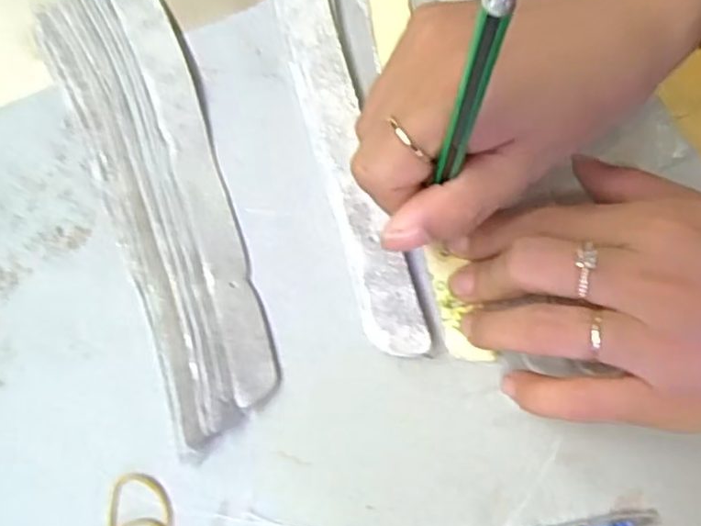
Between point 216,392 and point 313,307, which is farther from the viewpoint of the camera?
point 313,307

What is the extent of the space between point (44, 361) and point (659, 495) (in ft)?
0.792

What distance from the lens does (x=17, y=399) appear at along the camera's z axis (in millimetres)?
253

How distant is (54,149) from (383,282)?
150 millimetres

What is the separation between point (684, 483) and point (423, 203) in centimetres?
15.2

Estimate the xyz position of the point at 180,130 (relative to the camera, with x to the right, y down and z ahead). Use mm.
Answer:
(-70, -54, 272)

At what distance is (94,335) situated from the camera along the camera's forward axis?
26.0cm

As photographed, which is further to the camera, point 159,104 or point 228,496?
point 159,104

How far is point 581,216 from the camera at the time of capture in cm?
22.9

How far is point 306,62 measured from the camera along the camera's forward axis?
0.275 meters

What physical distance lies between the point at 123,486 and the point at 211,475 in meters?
0.032

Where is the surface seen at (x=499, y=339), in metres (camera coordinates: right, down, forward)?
(0.052, 0.027, 0.231)

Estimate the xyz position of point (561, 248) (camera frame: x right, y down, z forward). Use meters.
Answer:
(0.070, -0.005, 0.219)

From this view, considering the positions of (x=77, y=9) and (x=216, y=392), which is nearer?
(x=216, y=392)

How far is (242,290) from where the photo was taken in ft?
0.851

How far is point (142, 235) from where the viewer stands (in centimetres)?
25.8

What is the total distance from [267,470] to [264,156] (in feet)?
0.418

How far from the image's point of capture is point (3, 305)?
0.860ft

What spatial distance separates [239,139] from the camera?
11.13 inches

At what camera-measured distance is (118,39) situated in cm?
27.9

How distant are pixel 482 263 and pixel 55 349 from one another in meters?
0.169
